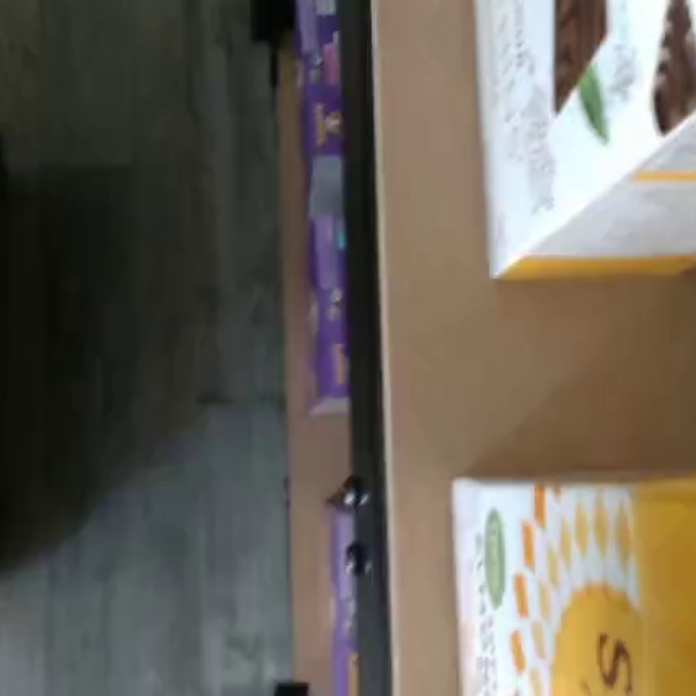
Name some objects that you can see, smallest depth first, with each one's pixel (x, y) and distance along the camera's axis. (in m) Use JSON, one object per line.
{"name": "white cardboard box", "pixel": [519, 569], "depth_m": 0.178}
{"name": "purple box", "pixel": [344, 631], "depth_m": 0.685}

